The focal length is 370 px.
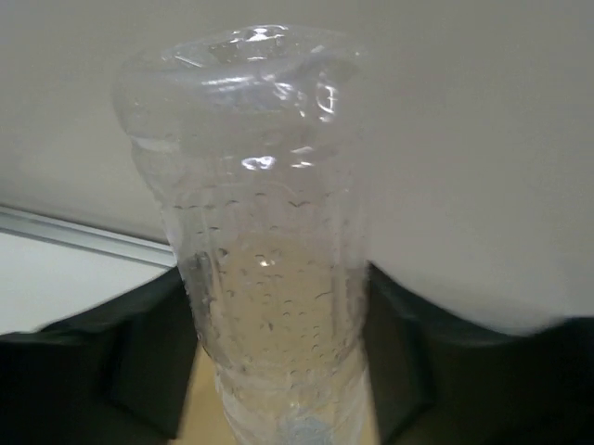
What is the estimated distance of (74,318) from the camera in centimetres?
8.1

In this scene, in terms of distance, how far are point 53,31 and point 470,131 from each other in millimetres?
453

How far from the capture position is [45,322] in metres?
0.48

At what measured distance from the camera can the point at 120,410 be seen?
3.00 inches

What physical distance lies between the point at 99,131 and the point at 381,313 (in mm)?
475

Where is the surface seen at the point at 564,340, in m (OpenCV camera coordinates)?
(0.030, 0.013, 0.041)

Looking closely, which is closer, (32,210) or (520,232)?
(520,232)

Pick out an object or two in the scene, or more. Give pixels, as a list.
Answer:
- clear plastic bottle (264,231)

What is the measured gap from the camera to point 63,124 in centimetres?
46.5

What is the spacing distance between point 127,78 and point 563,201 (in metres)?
0.54

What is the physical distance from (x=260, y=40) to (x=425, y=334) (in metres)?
0.35

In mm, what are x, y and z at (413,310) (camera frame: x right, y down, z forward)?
(29, 21, 91)

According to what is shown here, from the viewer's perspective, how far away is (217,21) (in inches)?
13.62

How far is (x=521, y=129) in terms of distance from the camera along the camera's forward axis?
1.257 feet

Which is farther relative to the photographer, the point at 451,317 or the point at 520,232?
the point at 520,232

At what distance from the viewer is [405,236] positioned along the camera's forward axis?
534 mm

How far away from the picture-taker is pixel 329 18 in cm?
33.1

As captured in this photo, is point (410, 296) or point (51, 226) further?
point (51, 226)
